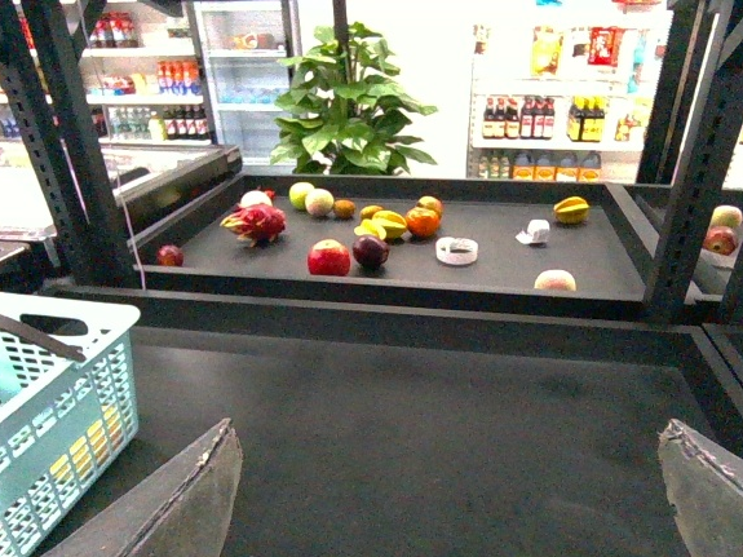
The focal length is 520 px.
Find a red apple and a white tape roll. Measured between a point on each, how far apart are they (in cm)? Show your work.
Red apple: at (327, 259), depth ≈ 107.6 cm
White tape roll: at (454, 251), depth ≈ 120.5 cm
Difference in the image plane ≈ 28.1 cm
Depth difference = 120.5 − 107.6 = 12.9 cm
Distance = √(difference in the image plane² + depth difference²) = √(28.1² + 12.9²) = 30.9 cm
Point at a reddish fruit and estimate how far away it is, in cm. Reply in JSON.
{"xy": [169, 255], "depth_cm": 111.0}
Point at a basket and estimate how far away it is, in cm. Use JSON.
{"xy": [57, 394], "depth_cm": 50.9}
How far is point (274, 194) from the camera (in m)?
1.607
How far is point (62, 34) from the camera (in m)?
0.809
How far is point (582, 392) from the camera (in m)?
0.783
